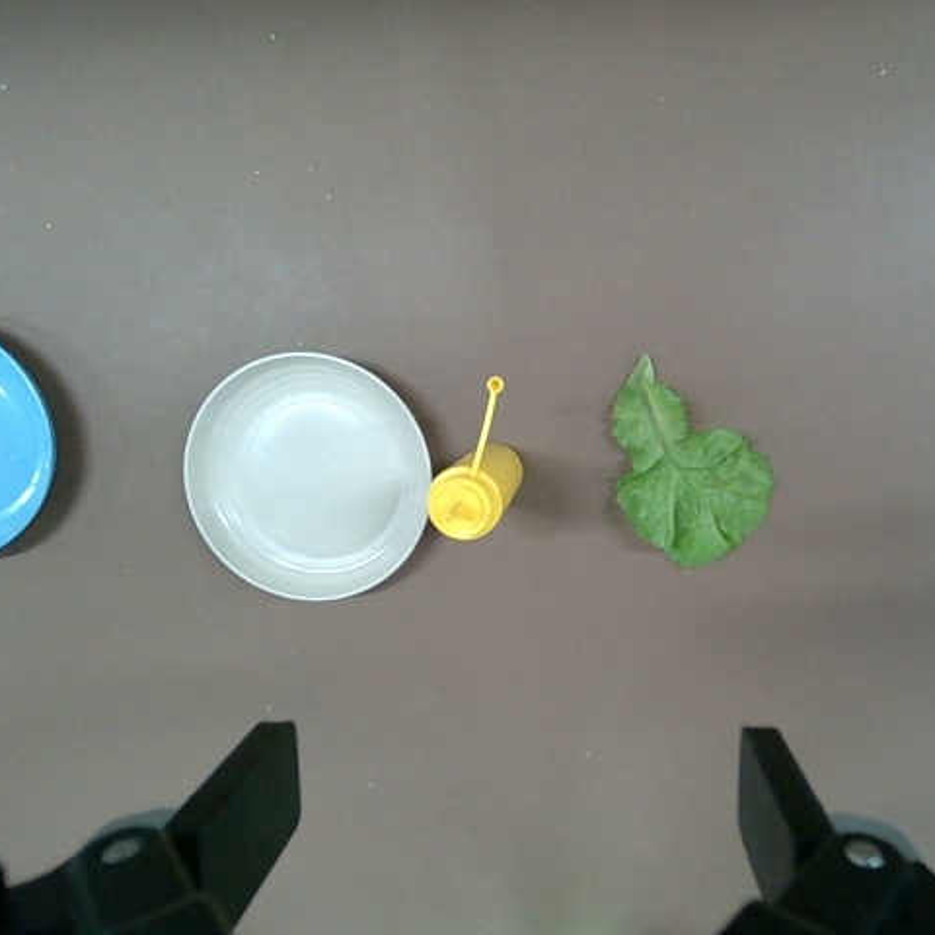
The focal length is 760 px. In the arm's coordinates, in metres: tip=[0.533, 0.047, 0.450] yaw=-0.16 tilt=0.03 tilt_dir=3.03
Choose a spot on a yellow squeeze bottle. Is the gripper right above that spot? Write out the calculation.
Yellow squeeze bottle: at (474, 491)
Going straight down, the gripper lands at: (575, 478)
Error right in the image ≈ -0.059 m
Error up in the image ≈ 0.013 m
Image right, in the arm's axes = (cos(yaw), sin(yaw)) = (cos(-0.16), sin(-0.16)) = (0.987, -0.159)
Image up, in the arm's axes = (-sin(yaw), cos(yaw)) = (0.159, 0.987)
Move = error right · image right + error up · image up = -0.059 · (0.987, -0.159) + 0.013 · (0.159, 0.987) = (-0.056, 0.022) m
Target = tip + move = (0.533, 0.047) + (-0.056, 0.022) = (0.477, 0.069) m
Length of the move = √((-0.056)² + 0.022²) = 0.060 m
Lined up (within 0.02 m)? 0.060 ≥ 0.02, so no
